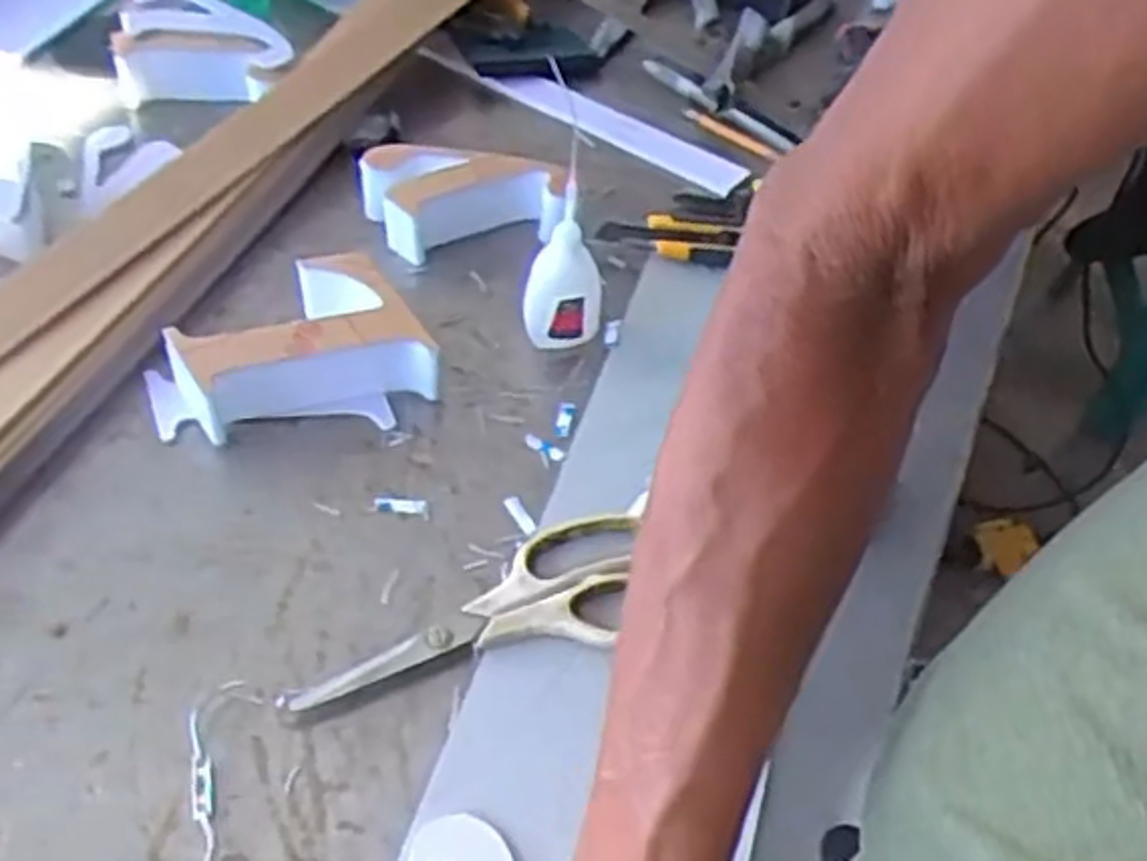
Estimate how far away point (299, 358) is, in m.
0.620
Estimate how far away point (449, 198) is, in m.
0.723
